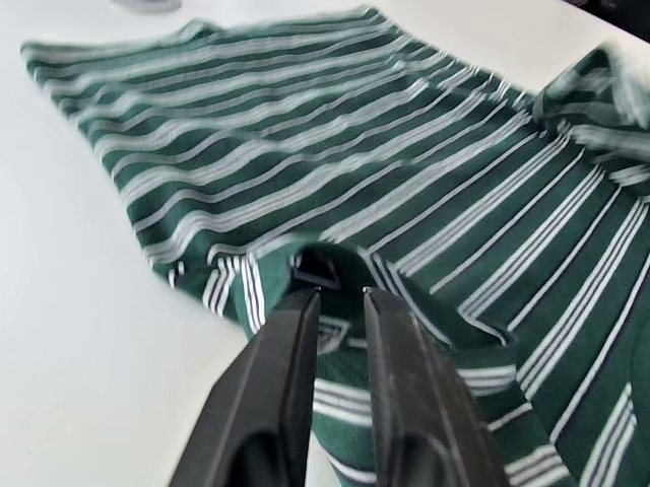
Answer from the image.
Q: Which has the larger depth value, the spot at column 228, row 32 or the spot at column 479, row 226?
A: spot at column 228, row 32
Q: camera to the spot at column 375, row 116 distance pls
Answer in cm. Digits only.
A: 25.1
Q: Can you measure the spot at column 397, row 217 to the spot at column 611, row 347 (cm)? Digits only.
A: 13.3
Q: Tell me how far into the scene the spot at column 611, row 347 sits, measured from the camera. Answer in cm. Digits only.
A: 16.2
